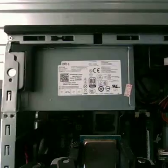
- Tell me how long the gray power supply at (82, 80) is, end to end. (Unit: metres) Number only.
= 0.121
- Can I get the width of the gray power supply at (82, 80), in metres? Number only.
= 0.079
